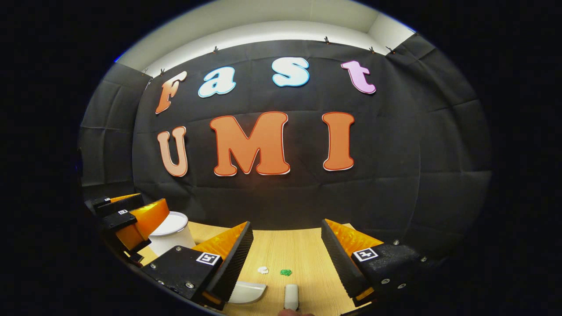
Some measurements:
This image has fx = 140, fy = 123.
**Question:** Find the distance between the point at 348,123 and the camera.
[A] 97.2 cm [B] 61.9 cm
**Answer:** B

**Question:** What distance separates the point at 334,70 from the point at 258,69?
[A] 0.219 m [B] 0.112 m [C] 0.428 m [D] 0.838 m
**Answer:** C

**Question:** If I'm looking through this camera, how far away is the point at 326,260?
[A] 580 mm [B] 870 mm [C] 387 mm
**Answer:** C

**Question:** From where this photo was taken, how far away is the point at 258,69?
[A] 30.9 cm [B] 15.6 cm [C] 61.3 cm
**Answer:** C

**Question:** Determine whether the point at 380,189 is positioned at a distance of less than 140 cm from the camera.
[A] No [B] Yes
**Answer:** B

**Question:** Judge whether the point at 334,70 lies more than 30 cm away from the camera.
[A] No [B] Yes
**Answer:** B

